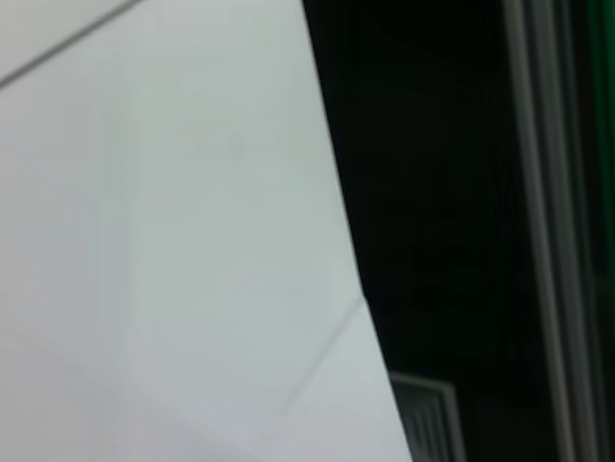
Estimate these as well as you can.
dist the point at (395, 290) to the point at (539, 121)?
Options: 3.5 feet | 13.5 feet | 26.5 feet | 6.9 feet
3.5 feet

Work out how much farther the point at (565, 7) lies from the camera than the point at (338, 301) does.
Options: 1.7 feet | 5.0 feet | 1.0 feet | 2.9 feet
5.0 feet

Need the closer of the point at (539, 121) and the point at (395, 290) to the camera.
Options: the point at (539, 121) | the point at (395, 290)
the point at (539, 121)

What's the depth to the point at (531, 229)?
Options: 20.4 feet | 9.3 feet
9.3 feet

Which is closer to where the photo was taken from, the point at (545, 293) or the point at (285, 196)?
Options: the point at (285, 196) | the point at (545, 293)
the point at (285, 196)

